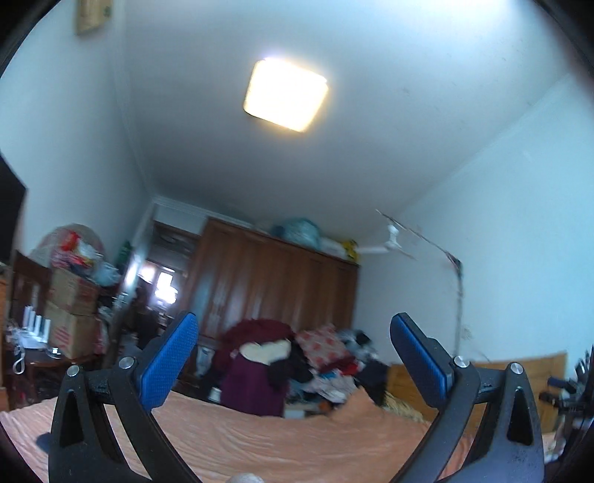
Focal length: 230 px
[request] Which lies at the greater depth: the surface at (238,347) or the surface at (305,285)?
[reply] The surface at (305,285).
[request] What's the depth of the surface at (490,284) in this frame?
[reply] 1.06 m.
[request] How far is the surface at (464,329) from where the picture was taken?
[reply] 1.14 m.
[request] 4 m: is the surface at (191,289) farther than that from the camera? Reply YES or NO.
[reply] NO.
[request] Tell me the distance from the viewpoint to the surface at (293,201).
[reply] 2.31 m.
